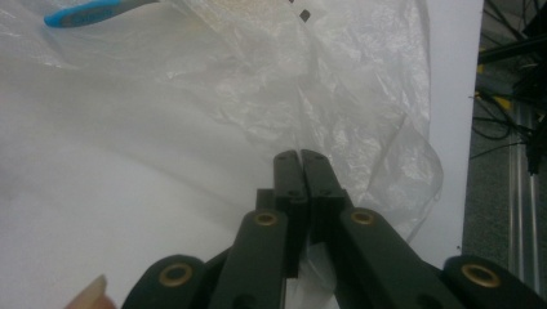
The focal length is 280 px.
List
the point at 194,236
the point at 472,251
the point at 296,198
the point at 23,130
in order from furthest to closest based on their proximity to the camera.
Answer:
the point at 472,251
the point at 23,130
the point at 194,236
the point at 296,198

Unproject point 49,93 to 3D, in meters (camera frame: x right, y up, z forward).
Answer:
(-0.157, 0.043, 0.196)

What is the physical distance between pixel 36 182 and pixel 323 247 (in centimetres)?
17.4

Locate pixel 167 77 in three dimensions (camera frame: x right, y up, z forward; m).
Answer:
(-0.075, 0.054, 0.197)

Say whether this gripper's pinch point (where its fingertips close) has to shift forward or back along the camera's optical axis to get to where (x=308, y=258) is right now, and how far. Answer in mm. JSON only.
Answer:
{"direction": "back", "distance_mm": 35}

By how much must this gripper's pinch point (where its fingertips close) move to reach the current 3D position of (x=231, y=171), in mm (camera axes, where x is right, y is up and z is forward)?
(-34, -4, 60)

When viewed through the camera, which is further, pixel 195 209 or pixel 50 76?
pixel 50 76

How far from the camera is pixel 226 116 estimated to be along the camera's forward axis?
0.180 m

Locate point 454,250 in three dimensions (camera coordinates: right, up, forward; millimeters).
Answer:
(102, -54, 156)

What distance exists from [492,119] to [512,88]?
0.746 feet

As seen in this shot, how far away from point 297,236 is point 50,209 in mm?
152

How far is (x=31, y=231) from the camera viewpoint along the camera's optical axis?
5.88 inches

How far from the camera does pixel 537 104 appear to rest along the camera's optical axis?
3.583 ft

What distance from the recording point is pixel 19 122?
183 millimetres

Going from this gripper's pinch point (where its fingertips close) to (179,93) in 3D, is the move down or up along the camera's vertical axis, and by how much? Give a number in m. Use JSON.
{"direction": "up", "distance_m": 0.051}

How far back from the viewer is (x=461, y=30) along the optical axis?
26.2cm

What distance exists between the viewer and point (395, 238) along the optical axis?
0.062 meters

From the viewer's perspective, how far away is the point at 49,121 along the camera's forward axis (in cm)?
18.4

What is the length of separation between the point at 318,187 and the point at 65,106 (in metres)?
0.195

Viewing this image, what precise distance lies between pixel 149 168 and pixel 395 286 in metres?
0.157

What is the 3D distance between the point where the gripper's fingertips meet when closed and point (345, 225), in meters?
0.047

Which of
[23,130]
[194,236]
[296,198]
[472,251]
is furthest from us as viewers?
[472,251]

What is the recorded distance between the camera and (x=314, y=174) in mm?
88

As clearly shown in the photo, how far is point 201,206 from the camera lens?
16.1cm

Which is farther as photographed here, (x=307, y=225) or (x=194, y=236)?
(x=194, y=236)

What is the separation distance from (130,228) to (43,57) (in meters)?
0.157

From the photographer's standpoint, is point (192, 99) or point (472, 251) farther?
point (472, 251)
